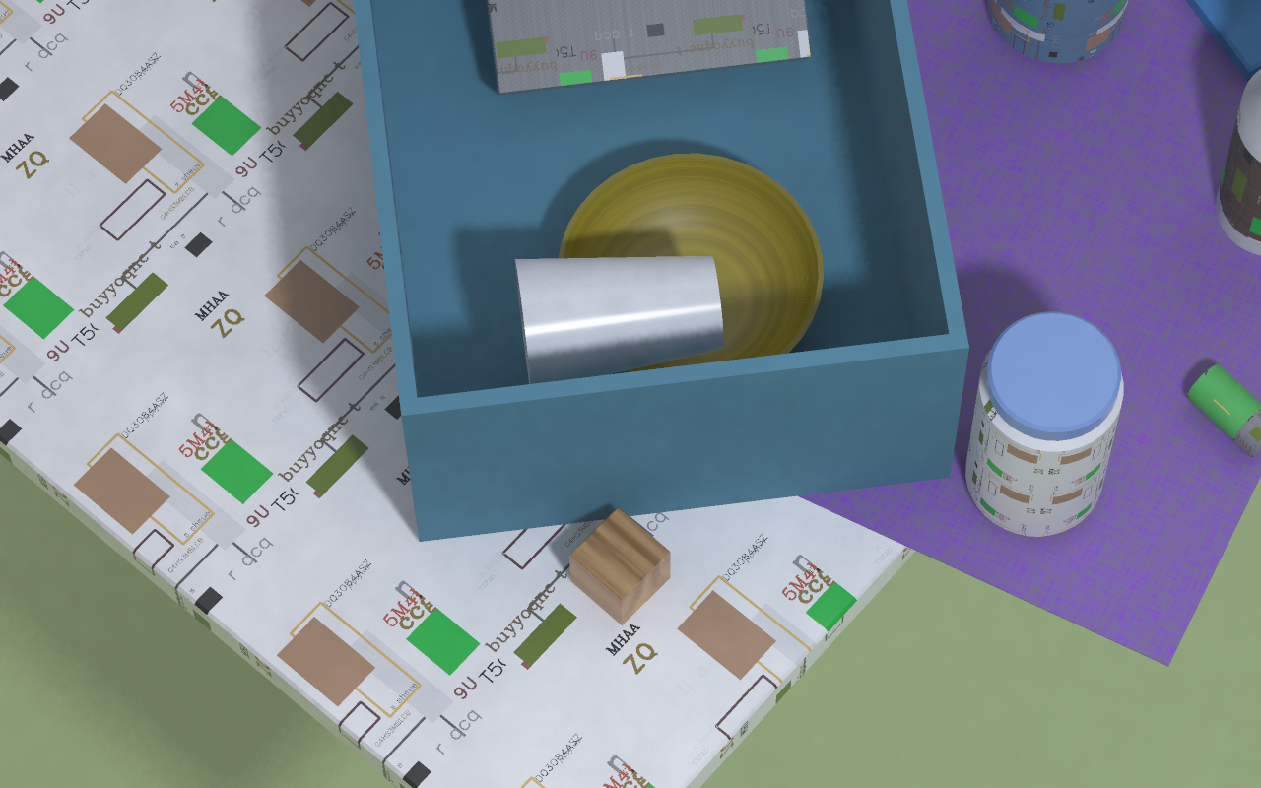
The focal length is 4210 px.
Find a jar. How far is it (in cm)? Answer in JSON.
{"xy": [1043, 424], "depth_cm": 222.0}
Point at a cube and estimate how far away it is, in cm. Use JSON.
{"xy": [620, 565], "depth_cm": 230.0}
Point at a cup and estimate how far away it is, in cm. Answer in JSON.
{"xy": [616, 313], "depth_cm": 228.9}
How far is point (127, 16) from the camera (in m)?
2.493
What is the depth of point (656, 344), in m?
2.299
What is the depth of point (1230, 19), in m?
2.468
